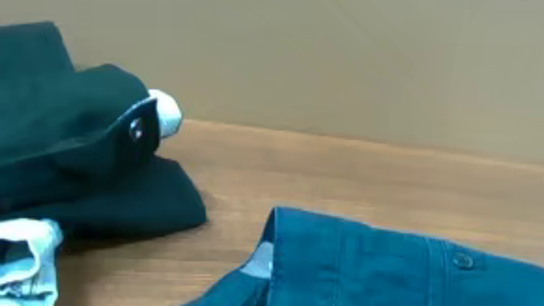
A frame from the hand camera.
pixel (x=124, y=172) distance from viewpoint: 15.5 inches
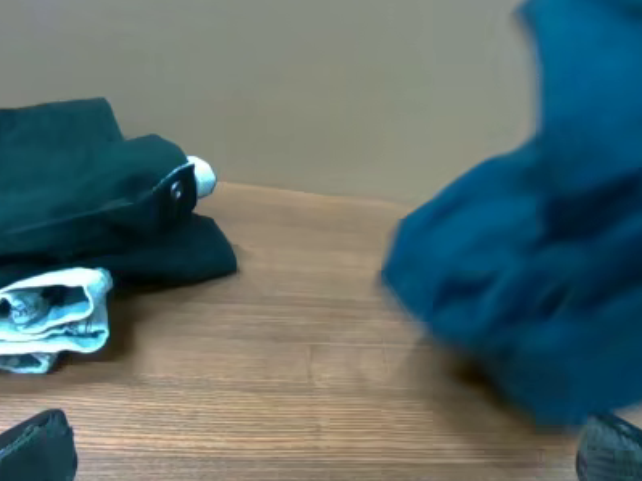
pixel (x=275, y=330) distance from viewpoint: 15.6 inches
